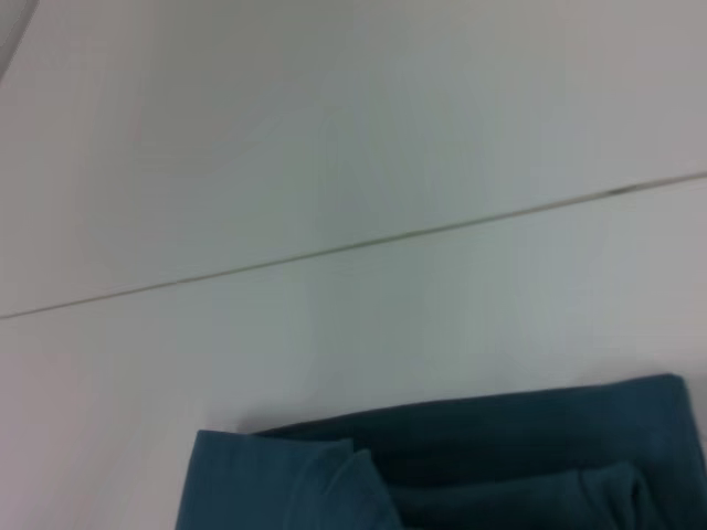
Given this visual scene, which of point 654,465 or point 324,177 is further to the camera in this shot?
point 324,177

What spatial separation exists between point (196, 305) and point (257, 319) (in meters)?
0.060

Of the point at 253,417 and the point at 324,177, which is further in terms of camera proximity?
the point at 324,177

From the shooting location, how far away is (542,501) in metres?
0.268

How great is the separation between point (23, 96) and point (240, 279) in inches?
20.07

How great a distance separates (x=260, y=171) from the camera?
0.491 meters

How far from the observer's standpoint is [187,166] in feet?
1.783

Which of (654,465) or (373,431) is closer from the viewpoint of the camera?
(654,465)

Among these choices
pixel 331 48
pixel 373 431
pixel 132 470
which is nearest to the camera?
pixel 373 431

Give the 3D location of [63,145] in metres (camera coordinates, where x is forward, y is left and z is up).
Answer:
(0.673, 0.295, 0.123)

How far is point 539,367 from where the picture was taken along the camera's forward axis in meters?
0.309

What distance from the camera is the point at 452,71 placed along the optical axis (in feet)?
1.421

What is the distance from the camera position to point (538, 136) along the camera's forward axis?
0.371m

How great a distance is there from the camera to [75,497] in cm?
42.5

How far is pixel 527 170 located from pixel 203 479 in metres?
0.238

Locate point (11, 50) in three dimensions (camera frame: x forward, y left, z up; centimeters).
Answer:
(86.2, 44.5, 27.9)

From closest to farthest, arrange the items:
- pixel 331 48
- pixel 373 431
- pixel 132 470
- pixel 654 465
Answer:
pixel 654 465
pixel 373 431
pixel 132 470
pixel 331 48

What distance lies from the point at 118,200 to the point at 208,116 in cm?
10.4

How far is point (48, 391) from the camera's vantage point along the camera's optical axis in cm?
49.2

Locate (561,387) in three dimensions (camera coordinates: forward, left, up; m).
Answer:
(0.299, -0.090, -0.053)

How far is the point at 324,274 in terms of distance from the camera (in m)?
0.409

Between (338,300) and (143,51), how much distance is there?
1.409 feet

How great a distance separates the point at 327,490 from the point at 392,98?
26.4 centimetres
